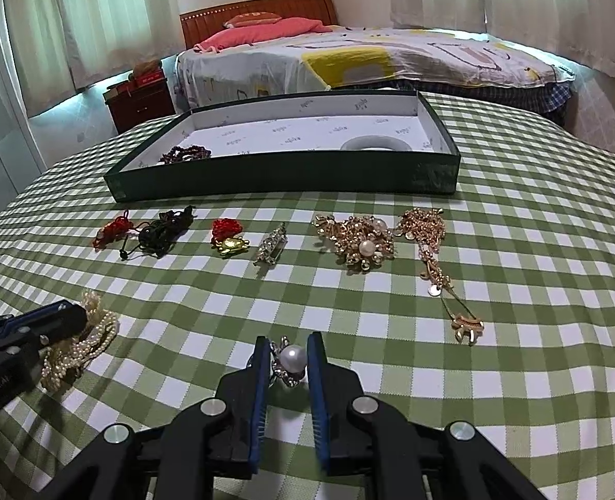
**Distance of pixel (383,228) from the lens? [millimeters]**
192 millimeters

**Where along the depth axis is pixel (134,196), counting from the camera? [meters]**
0.280 meters

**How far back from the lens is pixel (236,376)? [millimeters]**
86 millimeters

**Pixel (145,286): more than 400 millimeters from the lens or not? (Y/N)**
N

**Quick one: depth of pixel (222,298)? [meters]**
0.173 meters

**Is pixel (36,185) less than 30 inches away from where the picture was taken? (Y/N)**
Y

